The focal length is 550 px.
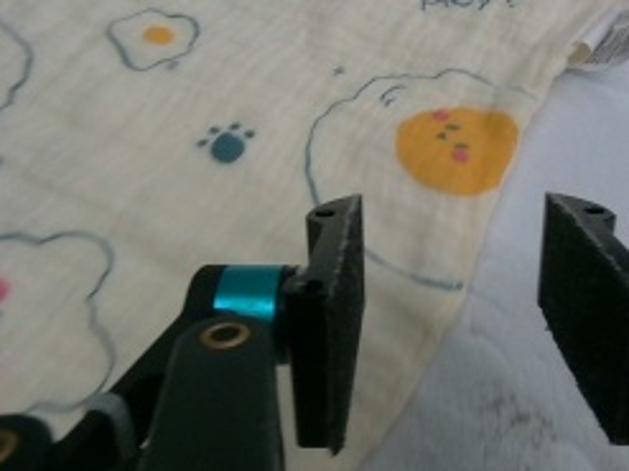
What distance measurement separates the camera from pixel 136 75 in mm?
180

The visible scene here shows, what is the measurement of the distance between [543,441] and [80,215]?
126 mm

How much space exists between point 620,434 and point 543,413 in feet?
0.149

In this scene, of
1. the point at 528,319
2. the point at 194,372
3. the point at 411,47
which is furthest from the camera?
the point at 411,47

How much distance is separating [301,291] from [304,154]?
0.291 ft

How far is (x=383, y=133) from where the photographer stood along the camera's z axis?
0.161 meters

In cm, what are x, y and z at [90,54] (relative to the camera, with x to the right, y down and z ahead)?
(-7.0, -5.8, 18.6)

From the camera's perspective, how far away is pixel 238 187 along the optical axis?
15.5 centimetres

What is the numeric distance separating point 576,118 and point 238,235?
0.106 meters

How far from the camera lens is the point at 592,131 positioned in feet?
0.512

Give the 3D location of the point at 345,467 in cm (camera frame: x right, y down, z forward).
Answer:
(0.7, 4.8, 11.6)

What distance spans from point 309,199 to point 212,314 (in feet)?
0.244

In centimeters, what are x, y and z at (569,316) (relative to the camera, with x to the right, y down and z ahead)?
(4.3, 1.4, 8.8)

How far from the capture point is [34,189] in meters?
0.159

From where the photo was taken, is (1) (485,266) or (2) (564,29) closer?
(1) (485,266)

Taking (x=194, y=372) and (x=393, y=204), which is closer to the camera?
(x=194, y=372)

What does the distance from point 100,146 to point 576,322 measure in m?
0.136

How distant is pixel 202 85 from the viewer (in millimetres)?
176

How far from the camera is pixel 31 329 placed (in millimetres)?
138

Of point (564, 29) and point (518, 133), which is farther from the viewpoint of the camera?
point (564, 29)

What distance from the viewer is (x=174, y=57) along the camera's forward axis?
0.183 metres

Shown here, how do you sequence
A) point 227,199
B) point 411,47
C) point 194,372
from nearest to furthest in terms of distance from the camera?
point 194,372
point 227,199
point 411,47

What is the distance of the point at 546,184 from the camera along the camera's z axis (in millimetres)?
147
